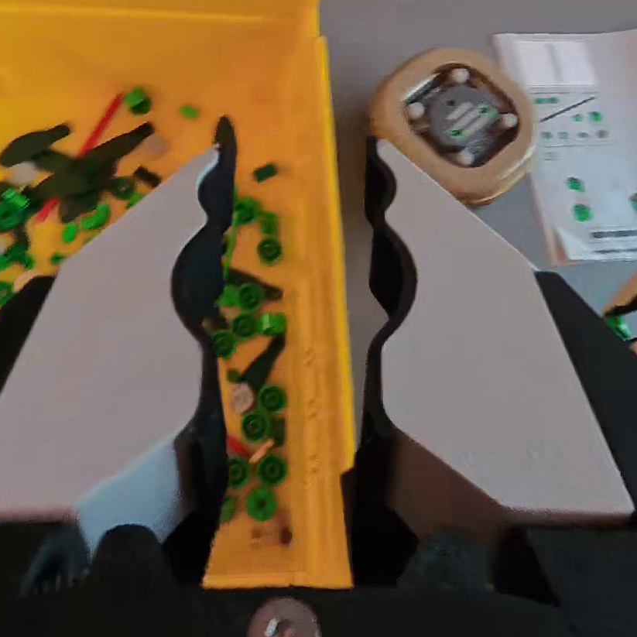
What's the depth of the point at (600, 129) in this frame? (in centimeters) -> The point at (600, 129) sits about 42.5 cm away.
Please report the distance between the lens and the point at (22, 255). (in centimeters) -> 34.4 cm, roughly.
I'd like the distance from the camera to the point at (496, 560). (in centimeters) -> The camera is 7.1 cm from the point at (496, 560).
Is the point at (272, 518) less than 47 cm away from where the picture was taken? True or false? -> true
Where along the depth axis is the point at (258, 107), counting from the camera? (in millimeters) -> Approximately 387 mm.
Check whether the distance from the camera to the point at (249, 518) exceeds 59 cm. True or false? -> false
